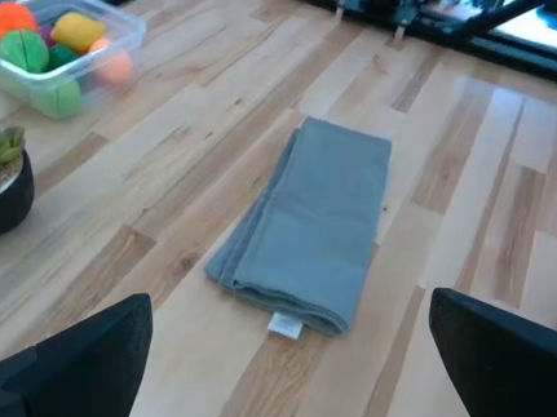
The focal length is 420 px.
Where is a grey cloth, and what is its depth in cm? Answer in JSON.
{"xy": [291, 260], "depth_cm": 35.9}
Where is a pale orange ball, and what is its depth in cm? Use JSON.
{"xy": [115, 71], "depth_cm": 51.0}
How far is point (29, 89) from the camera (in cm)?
44.1
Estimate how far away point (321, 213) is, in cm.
40.5
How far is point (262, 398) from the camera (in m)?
0.307
